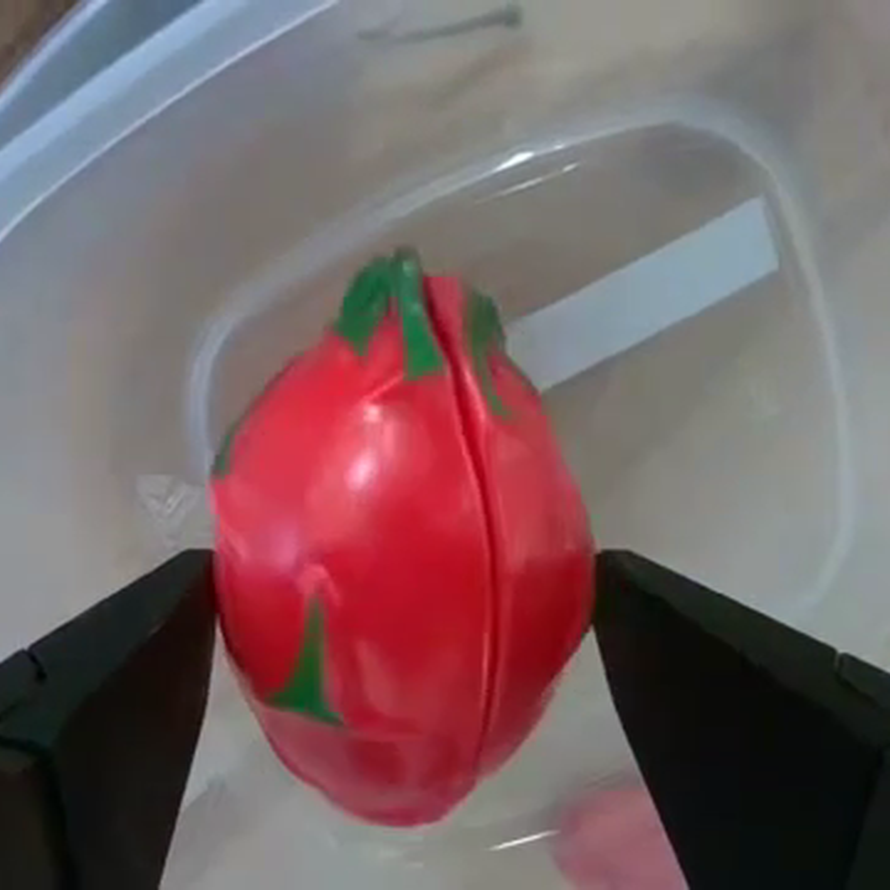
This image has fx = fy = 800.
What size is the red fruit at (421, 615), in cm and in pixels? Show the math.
Real span ≈ 5.6 cm
Endpoints: (310, 350), (487, 772)
Span in pixels = √((487 - 310)² + (772 - 350)²) = 458 px
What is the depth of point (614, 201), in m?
0.121
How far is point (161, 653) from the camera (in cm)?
8.0
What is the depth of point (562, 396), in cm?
13.3
